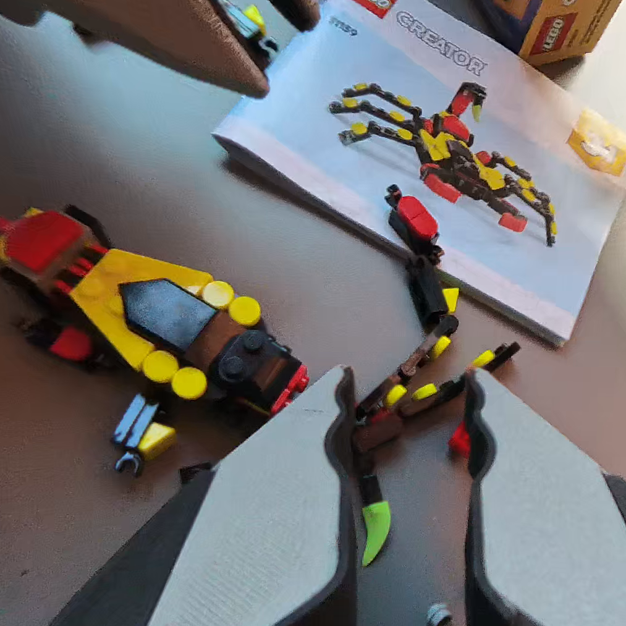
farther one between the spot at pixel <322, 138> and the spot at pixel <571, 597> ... the spot at pixel <322, 138>
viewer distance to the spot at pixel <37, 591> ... 126 mm
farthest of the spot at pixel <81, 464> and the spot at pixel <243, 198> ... the spot at pixel <243, 198>
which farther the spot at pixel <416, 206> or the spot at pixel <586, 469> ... the spot at pixel <416, 206>
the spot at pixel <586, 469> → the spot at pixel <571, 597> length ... 31 mm
